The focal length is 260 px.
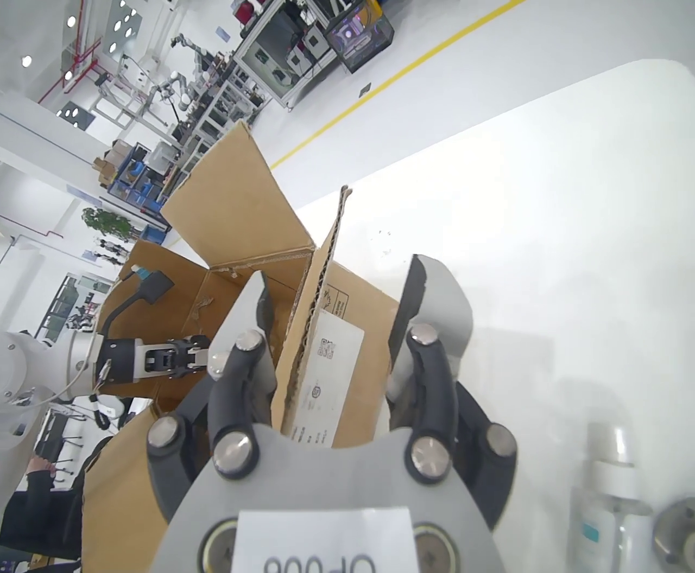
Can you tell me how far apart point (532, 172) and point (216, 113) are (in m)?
5.358

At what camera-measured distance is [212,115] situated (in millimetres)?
4294

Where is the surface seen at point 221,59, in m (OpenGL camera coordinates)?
(-2.097, 3.771, -4.370)

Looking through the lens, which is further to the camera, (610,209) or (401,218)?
(401,218)

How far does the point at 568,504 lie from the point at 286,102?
12.714 ft

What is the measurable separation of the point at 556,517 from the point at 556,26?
1.842m

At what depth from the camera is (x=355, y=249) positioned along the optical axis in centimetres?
45.1

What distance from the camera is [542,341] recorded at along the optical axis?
0.729 feet

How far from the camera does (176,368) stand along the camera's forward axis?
31.5cm

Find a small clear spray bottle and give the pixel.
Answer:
[607,488]

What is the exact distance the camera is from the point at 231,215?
28.0 cm

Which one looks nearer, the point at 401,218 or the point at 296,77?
the point at 401,218

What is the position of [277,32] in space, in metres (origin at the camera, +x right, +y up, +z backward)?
(-0.704, 2.684, -2.757)

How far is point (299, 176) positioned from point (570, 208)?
2270 millimetres

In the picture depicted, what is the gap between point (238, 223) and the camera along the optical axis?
0.281 metres

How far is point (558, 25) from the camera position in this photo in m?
1.071

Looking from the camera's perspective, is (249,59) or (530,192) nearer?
(530,192)

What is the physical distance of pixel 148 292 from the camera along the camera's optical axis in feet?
1.120
